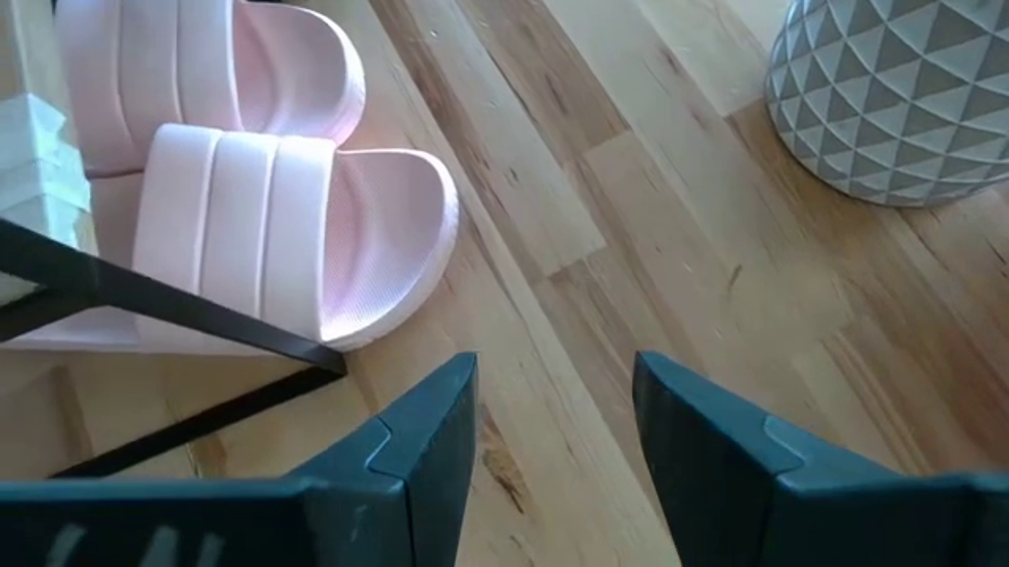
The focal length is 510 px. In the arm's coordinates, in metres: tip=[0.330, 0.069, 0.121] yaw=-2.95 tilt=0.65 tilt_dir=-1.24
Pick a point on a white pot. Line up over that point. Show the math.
White pot: at (899, 95)
Going straight down, the gripper lands at: (566, 403)
Gap right in the image: about 0.127 m
Gap up in the image: about 0.108 m
Image right, in the arm's axes = (cos(yaw), sin(yaw)) = (cos(-2.95), sin(-2.95)) = (-0.982, -0.190)
Image up, in the arm's axes = (-sin(yaw), cos(yaw)) = (0.190, -0.982)
Move = gap right * image right + gap up * image up = 0.127 * (-0.982, -0.190) + 0.108 * (0.190, -0.982) = (-0.104, -0.130) m
Goal = tip + move = (0.330, 0.069) + (-0.104, -0.130) = (0.226, -0.061) m
Distance to move = sqrt((-0.104)^2 + (-0.130)^2) = 0.166 m
Already lined up (within 0.02 m)? 0.166 >= 0.02, so no
